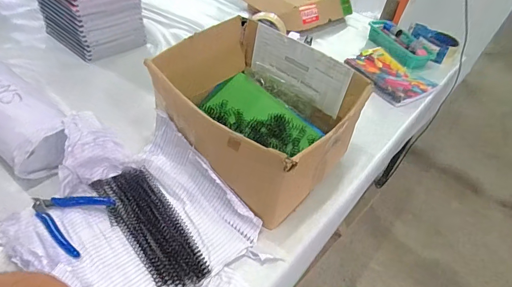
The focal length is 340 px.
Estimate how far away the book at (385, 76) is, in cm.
87.5
